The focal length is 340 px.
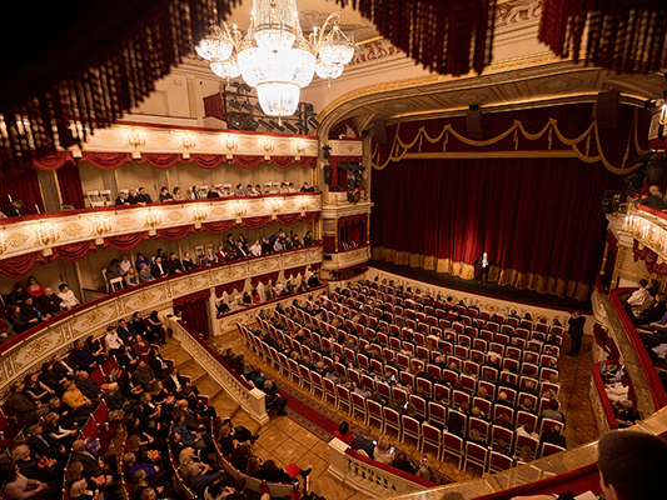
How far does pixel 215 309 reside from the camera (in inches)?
480

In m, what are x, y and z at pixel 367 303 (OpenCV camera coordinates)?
(1.22, 1.92, 12.31)

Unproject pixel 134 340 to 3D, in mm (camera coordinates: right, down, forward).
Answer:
(-5052, 2303, 8646)

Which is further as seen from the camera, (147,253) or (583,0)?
(147,253)

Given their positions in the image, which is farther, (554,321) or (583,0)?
(554,321)

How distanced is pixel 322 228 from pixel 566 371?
1011 centimetres

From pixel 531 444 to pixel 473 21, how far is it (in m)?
6.44

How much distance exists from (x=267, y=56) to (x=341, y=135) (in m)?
11.7

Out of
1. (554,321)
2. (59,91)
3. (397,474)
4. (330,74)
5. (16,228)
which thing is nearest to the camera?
(59,91)

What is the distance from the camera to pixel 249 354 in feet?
34.8

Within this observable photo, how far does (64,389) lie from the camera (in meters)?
6.38

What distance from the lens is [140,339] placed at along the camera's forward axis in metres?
8.32

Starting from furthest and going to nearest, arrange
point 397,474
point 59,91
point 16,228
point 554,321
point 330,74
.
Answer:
point 554,321 → point 16,228 → point 330,74 → point 397,474 → point 59,91

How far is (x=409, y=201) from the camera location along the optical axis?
53.9 ft

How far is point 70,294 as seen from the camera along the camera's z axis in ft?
28.5

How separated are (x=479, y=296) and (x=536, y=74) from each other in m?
7.59

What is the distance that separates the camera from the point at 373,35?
10.4 metres

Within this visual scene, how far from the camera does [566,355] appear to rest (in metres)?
9.98

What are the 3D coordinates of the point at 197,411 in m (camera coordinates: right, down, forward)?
(-2.56, 3.04, 6.39)

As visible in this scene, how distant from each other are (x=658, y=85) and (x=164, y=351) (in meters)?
13.9

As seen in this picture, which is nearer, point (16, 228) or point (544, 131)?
point (16, 228)

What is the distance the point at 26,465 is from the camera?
15.1ft

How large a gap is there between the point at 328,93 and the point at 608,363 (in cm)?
1224
